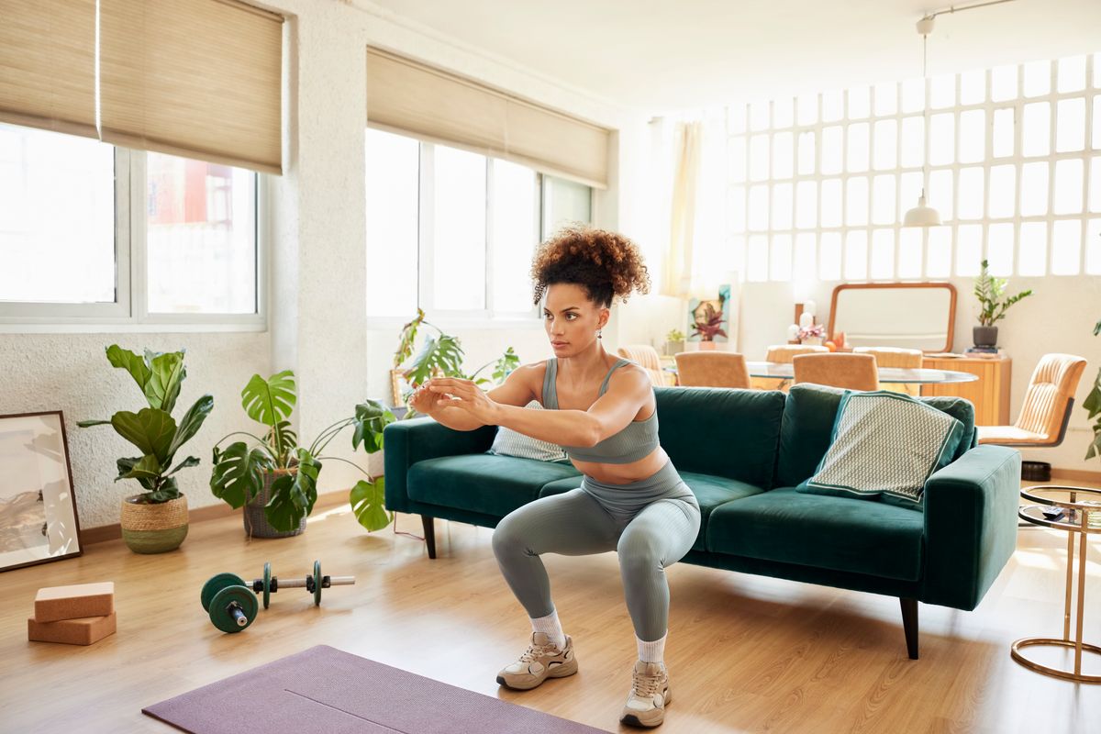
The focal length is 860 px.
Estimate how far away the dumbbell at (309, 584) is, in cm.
313.1
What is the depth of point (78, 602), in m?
2.779
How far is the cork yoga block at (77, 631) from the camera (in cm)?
276.6
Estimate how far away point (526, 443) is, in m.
3.938
